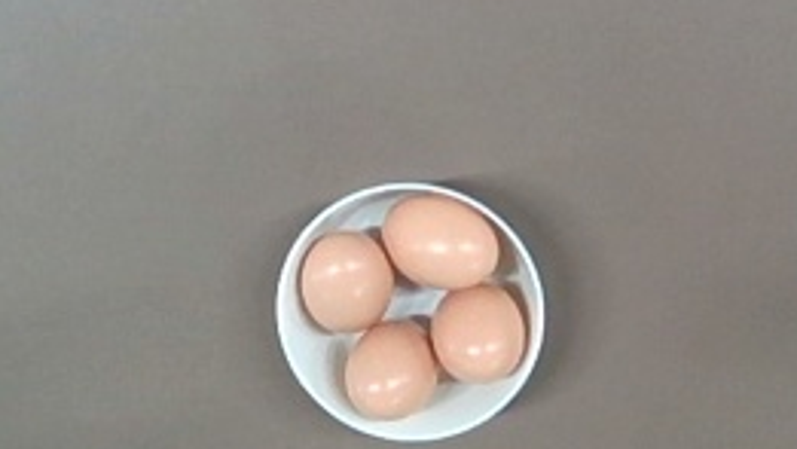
In the picture, does the path from the bowl seen at (316, 352) to the egg seen at (343, 276) go down or up?
up
Given a maximum jaw aperture of 3in, is the egg seen at (343, 276) narrow enough to be grasped between the jaws?
yes
